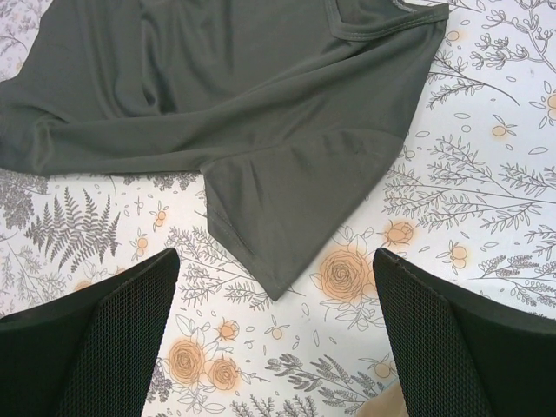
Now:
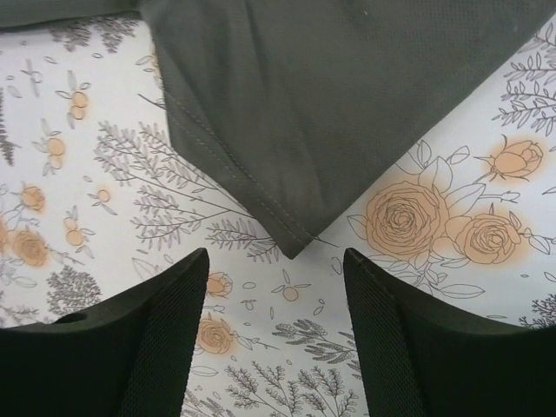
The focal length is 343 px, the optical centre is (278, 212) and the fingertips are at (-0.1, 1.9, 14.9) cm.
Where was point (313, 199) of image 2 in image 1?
[287, 263]
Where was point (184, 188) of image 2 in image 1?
[214, 263]
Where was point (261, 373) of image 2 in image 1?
[257, 405]
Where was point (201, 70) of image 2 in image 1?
[226, 193]
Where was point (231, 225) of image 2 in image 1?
[240, 286]
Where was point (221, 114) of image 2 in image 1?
[236, 215]
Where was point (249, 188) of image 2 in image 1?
[251, 258]
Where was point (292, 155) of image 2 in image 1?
[275, 237]
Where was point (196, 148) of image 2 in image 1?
[222, 232]
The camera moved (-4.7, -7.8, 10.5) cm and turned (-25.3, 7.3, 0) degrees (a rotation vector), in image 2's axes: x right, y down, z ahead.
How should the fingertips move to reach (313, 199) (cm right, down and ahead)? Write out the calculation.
Same point in image 1: (287, 263)
Lens distortion: small
With the camera's turn undone = (287, 263) rotated by (25.3, -7.3, 0) degrees = (242, 108)
Shift in y = 108 - 199 = -91 px
Pixels from centre = 108 - 212 = -104 px
Depth = (focal length * move down - pixels from centre * move ahead) / shift = (343 * (-7.8) - (-104) * 10.5) / (-91) = (-2675.4 - (-1092)) / (-91) = -1583.4 / (-91) = 17.4 cm
Right of the camera = (x - centre x) * depth / focal length = (313 - 278) * 17.4 / 343 = 1.8 cm
Down from the camera = (y - centre y) * depth / focal length = (199 - 212) * 17.4 / 343 = -0.7 cm
From the fingertips = (right, down, depth) - fingertips = (1.8, -0.7, 17.4) - (-0.1, 1.9, 14.9) = (1.9, -2.6, 2.5) cm
Is that point where the fingertips would close? no
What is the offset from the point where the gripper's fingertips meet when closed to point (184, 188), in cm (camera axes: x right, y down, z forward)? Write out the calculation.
Same point in image 1: (214, 263)
Lens distortion: small
With the camera's turn undone = (214, 263) rotated by (25.3, -7.3, 0) degrees = (164, 107)
Shift in y = 107 - 188 = -81 px
Pixels from centre = 107 - 212 = -105 px
Depth = (focal length * move down - pixels from centre * move ahead) / shift = (343 * (-7.8) - (-105) * 10.5) / (-81) = (-2675.4 - (-1102.5)) / (-81) = -1572.9 / (-81) = 19.4 cm
Right of the camera = (x - centre x) * depth / focal length = (184 - 278) * 19.4 / 343 = -5.3 cm
Down from the camera = (y - centre y) * depth / focal length = (188 - 212) * 19.4 / 343 = -1.4 cm
From the fingertips = (right, down, depth) - fingertips = (-5.3, -1.4, 19.4) - (-0.1, 1.9, 14.9) = (-5.2, -3.3, 4.5) cm
Is that point where the fingertips would close? no
